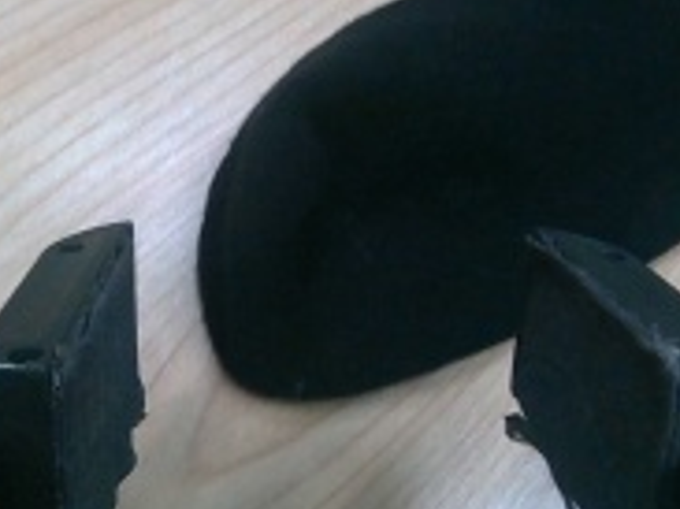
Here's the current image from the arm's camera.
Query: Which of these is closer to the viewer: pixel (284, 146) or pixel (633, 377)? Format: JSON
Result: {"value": "pixel (633, 377)"}
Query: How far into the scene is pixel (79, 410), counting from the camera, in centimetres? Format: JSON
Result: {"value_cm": 7.4}
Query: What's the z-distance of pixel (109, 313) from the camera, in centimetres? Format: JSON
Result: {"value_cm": 8.5}
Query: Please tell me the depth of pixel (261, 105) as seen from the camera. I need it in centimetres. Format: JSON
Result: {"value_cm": 15.1}
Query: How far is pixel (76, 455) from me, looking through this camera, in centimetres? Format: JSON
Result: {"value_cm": 7.3}
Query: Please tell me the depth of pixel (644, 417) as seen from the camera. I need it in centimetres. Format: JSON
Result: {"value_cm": 7.8}
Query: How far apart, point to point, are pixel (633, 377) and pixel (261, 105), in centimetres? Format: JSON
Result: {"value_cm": 9.3}
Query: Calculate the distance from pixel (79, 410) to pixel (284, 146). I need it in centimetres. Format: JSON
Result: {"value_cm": 7.6}
